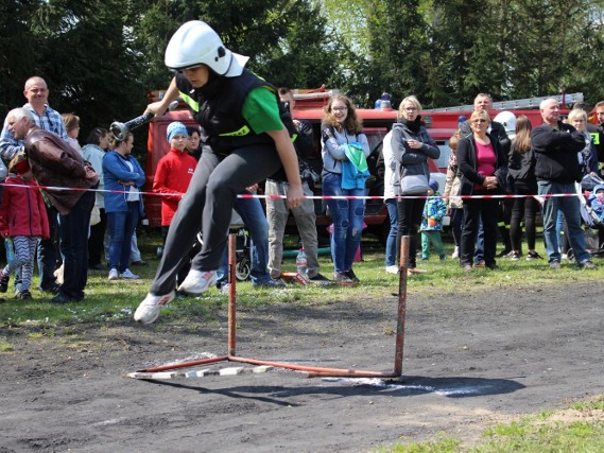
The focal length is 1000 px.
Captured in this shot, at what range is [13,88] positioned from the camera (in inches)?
709

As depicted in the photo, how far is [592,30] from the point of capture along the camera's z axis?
34494 mm

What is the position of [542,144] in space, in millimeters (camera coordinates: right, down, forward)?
(3263, -1107, 13473)

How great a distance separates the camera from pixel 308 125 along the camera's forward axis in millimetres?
12008

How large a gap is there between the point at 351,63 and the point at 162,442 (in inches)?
1051

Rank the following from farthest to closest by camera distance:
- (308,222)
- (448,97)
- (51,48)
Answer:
(448,97)
(51,48)
(308,222)

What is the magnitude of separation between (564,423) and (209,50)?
3279 millimetres

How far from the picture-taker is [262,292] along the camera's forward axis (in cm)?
1138

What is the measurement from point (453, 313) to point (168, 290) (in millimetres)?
4068

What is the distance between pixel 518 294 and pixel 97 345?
5.28 meters

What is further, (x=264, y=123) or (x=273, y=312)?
(x=273, y=312)

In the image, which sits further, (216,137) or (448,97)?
(448,97)

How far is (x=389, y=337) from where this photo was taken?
901 centimetres

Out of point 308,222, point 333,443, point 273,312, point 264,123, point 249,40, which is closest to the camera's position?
point 333,443

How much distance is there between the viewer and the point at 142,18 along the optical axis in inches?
962

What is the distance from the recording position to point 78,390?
6967 millimetres

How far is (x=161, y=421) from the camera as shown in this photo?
6125 mm

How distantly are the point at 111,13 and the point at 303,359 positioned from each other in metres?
13.5

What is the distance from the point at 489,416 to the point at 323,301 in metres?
4.91

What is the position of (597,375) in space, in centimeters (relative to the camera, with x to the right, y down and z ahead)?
(217, 109, 732)

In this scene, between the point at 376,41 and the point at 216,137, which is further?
the point at 376,41

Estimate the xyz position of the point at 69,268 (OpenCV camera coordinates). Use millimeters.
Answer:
(-2448, 447, 10541)

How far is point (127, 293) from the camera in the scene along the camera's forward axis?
11.7 m
